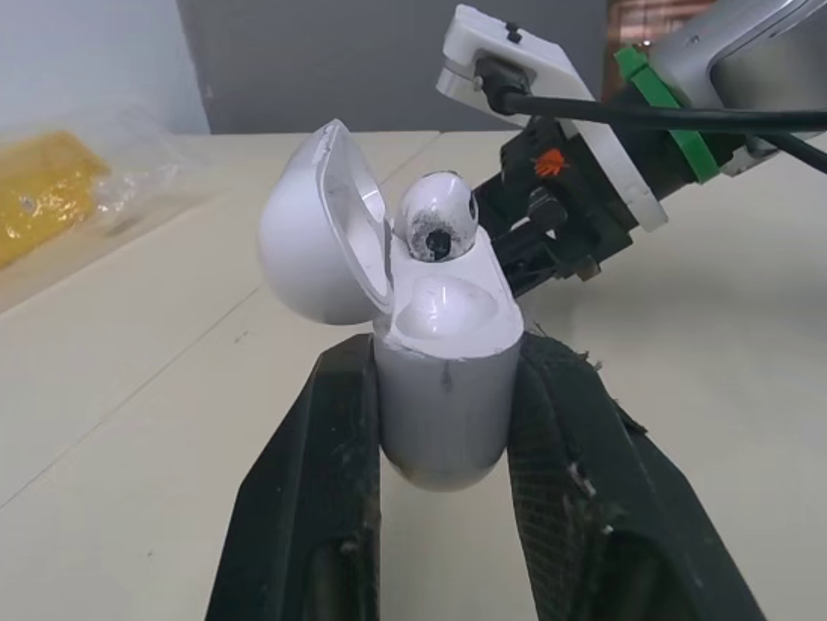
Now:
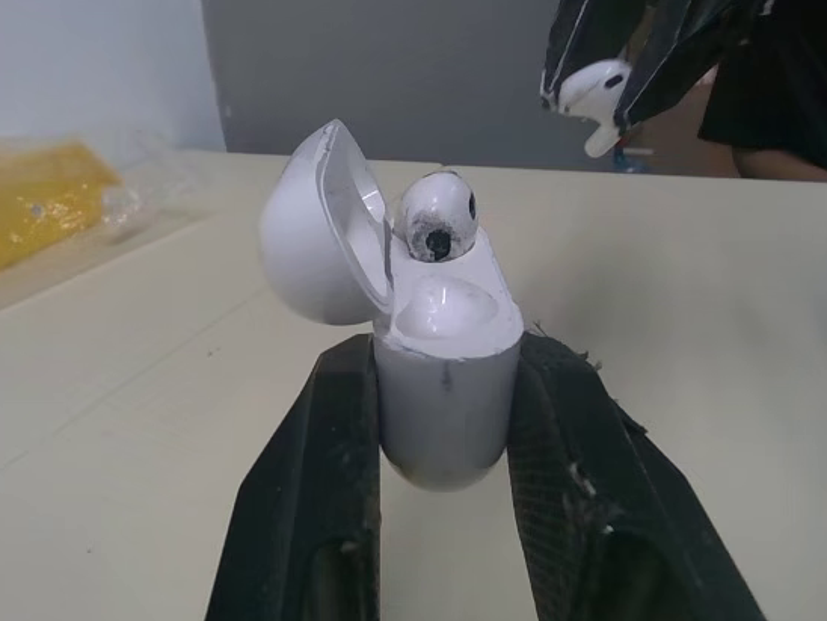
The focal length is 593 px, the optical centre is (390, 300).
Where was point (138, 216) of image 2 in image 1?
[134, 204]
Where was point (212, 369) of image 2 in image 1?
[239, 353]
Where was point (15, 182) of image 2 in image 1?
[6, 175]
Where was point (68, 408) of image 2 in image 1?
[97, 403]
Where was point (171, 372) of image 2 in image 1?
[197, 359]
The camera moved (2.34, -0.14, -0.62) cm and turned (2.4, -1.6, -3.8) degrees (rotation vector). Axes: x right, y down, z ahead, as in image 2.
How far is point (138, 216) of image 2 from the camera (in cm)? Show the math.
In image 1: (134, 204)
Lens distortion: small
Without the rotation = (134, 204) rotated by (-2.4, 1.6, 3.8) degrees = (161, 214)
Disparity in x = 161 − 138 = 23 px
Pixels from centre = 161 − 390 = -229 px
Depth = (focal length × move right − pixels from centre × move ahead) ÷ disparity = (593 × 2.34 − (-229) × (-0.62)) ÷ 23 = (1387.62 − 141.98) ÷ 23 = 1245.64 ÷ 23 = 54.2 cm
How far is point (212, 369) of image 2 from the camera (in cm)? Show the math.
In image 1: (239, 353)
Lens distortion: small
Without the rotation = (239, 353) rotated by (-2.4, 1.6, 3.8) degrees = (252, 368)
Disparity in x = 252 − 212 = 40 px
Pixels from centre = 252 − 390 = -138 px
Depth = (focal length × move right − pixels from centre × move ahead) ÷ disparity = (593 × 2.34 − (-138) × (-0.62)) ÷ 40 = (1387.62 − 85.56) ÷ 40 = 1302.06 ÷ 40 = 32.6 cm
